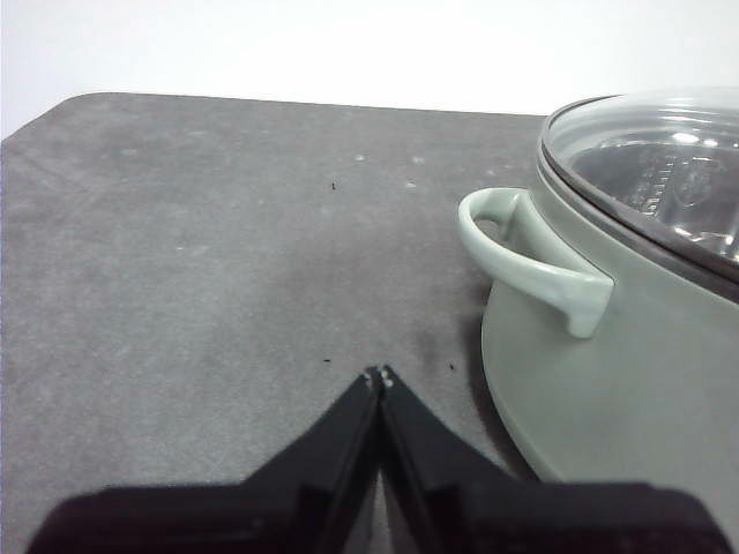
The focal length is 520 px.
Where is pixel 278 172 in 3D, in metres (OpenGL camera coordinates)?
(-0.100, 0.106, -0.526)

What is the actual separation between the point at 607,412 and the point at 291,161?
439 millimetres

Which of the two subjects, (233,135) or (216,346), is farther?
(233,135)

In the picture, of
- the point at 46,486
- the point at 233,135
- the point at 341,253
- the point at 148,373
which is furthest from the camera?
the point at 233,135

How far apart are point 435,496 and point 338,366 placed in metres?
0.23

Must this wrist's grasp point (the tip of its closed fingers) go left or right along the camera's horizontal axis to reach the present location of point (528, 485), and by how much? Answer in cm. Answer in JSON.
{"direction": "right", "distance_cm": 1.7}

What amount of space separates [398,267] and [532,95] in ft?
1.59

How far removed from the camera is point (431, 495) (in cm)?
7.0

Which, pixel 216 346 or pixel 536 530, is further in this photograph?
pixel 216 346

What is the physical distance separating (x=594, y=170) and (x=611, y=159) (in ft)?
0.06

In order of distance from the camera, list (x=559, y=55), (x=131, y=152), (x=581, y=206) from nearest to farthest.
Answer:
(x=581, y=206) < (x=131, y=152) < (x=559, y=55)

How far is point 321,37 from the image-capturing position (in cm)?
69.7

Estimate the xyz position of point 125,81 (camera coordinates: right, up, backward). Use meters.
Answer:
(-0.342, 0.266, -0.714)

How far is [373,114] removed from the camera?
2.339 ft

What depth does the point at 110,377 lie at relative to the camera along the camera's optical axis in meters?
0.28

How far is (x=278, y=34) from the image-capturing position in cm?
69.3

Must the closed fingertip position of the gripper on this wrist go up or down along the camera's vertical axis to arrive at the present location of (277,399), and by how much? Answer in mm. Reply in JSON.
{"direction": "down", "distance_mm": 37}

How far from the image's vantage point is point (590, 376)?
7.49 inches

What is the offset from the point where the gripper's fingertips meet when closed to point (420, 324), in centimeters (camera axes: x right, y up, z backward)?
(2.7, -0.3, -20.2)

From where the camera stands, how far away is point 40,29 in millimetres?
670

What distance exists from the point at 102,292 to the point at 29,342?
54 mm

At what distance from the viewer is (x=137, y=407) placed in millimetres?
265

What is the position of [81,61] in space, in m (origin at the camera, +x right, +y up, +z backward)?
(-0.392, 0.286, -0.696)

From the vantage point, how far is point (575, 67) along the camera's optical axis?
0.73m

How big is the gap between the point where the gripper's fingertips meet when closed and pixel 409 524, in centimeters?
5.0

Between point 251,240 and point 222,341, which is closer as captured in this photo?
point 222,341

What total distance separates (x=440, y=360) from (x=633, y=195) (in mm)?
142
